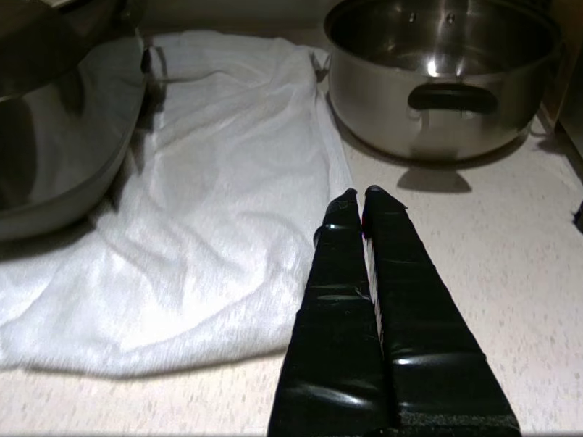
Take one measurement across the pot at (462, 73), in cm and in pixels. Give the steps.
True span: about 22.3 cm
Opposite edges: (329, 73), (550, 73)
Span in pixels = 550 - 329 = 221 px
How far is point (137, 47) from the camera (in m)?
0.500
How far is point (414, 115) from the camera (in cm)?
45.4
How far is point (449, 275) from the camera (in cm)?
40.4
